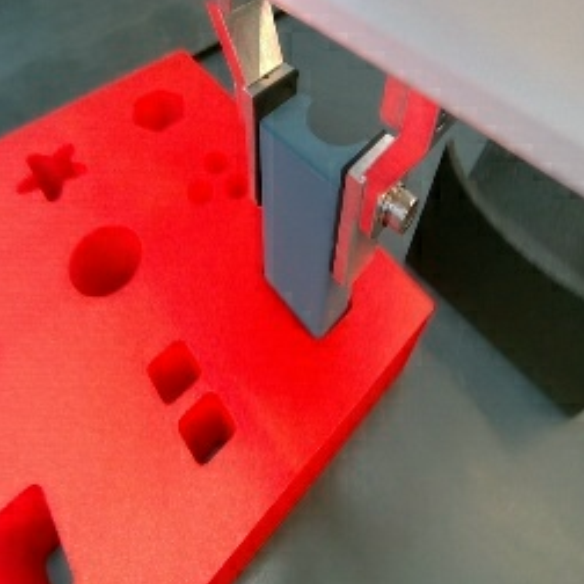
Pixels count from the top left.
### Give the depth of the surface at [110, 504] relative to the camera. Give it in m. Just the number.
0.130

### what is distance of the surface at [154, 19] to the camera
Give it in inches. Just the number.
12.5

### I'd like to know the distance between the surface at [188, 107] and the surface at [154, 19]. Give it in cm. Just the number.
13.4

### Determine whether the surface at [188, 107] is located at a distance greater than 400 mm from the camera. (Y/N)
N

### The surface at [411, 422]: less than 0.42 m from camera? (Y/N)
Y

